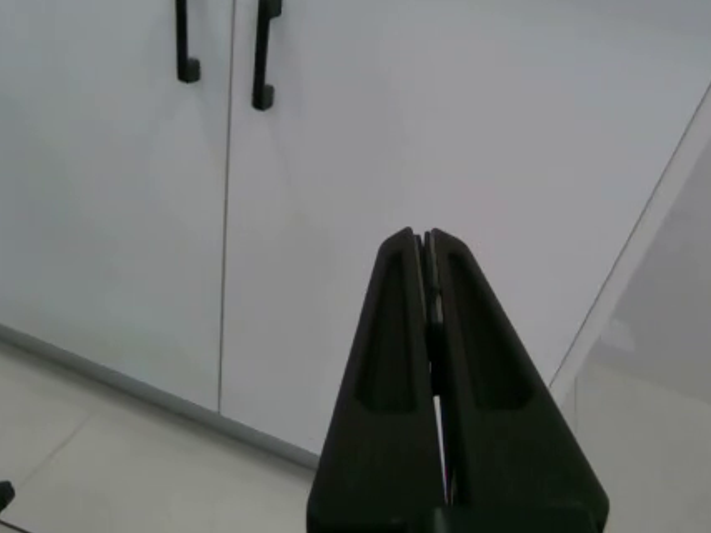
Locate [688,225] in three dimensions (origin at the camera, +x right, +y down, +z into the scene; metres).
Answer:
(0.628, -0.076, 0.997)

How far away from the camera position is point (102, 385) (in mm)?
891

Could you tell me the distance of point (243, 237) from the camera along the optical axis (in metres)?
0.607

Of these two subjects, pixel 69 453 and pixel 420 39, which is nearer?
pixel 420 39

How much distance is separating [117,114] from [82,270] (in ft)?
0.798

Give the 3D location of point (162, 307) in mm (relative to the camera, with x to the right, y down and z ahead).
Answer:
(-246, 53, 717)

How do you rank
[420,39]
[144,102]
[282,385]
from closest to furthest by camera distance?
1. [420,39]
2. [144,102]
3. [282,385]

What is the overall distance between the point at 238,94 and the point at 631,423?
35.29 inches

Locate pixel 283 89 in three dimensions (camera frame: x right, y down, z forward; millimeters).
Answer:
(-64, -161, 501)

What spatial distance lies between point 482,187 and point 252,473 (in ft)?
1.828

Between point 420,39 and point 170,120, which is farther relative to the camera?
point 170,120

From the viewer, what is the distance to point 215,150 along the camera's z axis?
0.569 m

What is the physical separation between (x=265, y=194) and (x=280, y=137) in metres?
0.066

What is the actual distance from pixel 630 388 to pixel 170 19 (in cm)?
100.2

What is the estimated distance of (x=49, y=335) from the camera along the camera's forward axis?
0.830 meters

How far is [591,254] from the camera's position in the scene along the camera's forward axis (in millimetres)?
472

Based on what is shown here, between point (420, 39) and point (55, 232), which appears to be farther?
point (55, 232)

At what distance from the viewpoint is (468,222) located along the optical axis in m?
0.501

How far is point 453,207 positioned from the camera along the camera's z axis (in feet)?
1.639

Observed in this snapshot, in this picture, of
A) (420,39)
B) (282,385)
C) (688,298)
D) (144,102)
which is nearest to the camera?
(420,39)

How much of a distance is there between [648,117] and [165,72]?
436 millimetres

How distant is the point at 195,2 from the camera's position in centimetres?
49.3

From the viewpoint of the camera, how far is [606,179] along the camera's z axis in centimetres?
43.7
